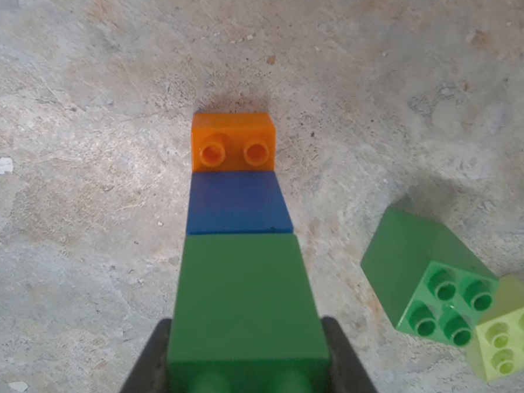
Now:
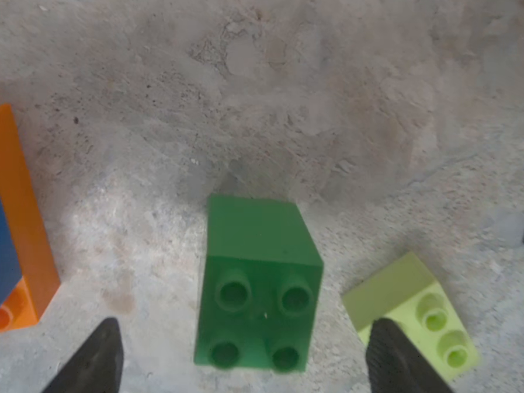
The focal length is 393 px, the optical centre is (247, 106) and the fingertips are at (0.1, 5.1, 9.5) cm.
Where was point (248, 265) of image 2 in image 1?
[456, 274]
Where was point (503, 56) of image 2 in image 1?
out of view
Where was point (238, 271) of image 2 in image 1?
[450, 276]
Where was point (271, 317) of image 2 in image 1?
[462, 310]
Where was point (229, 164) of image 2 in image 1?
[409, 188]
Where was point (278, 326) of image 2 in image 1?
[466, 317]
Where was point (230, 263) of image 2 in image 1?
[444, 270]
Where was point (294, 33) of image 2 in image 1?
[485, 105]
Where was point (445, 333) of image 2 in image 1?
out of view
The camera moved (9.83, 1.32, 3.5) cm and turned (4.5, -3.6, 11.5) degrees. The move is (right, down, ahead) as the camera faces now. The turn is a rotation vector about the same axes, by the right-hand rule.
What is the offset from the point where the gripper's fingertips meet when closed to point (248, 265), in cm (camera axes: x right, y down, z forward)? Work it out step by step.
Same point in image 1: (456, 274)
Lens distortion: small
Corrected for the turn = (456, 274) rotated by (-4.5, 3.6, -11.5) degrees = (532, 267)
Disparity in x = 532 - 248 = 284 px
Pixels from centre = 532 - 247 = 285 px
Depth = (focal length * move right - pixels from centre * move ahead) / disparity = (393 * 9.83 - 285 * 3.5) / 284 = (3863.19 - 997.5) / 284 = 2865.69 / 284 = 10.1 cm
Right of the camera: about 0.0 cm
Down from the camera: about 3.8 cm
Offset = (right, down, depth) - fingertips = (0.0, 3.8, 10.1) - (0.1, 5.1, 9.5) = (-0.1, -1.3, 0.6) cm
Is that point where the fingertips would close? maybe
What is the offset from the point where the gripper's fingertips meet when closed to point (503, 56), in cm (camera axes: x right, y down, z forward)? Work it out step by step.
Same point in image 1: out of view, so can't triangulate
Depth by eye: about 13.7 cm
Right of the camera = (x - centre x) * depth / focal length = (503 - 247) * 13.7 / 393 = 8.9 cm
Down from the camera = (y - centre y) * depth / focal length = (56 - 106) * 13.7 / 393 = -1.7 cm
Offset = (right, down, depth) - fingertips = (8.9, -1.7, 13.7) - (0.1, 5.1, 9.5) = (8.8, -6.8, 4.2) cm
Is that point where the fingertips would close? no
